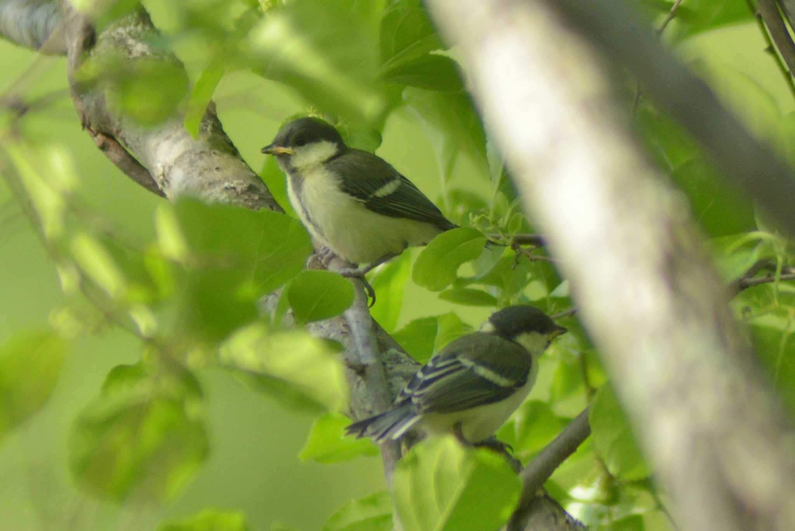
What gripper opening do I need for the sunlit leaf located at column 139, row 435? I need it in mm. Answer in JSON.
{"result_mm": 49}

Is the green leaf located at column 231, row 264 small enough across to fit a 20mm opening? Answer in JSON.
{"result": false}

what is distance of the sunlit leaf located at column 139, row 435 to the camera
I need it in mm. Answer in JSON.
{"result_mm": 445}

